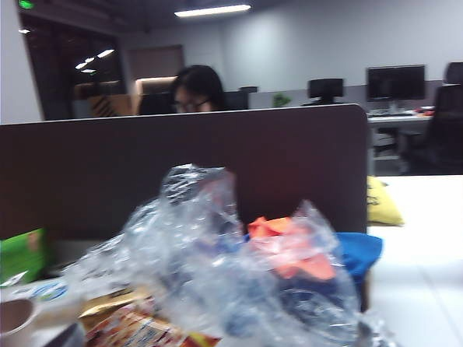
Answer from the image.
Is the snack packet @ (132, 342) less than 0.25 m away from the gripper tips or not? Reply YES or NO. NO
